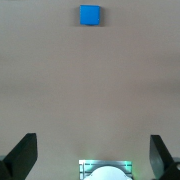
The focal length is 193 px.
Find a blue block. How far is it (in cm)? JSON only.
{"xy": [89, 15], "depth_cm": 51.2}
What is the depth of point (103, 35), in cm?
57.3
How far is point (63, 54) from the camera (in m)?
0.59
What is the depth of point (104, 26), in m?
0.56
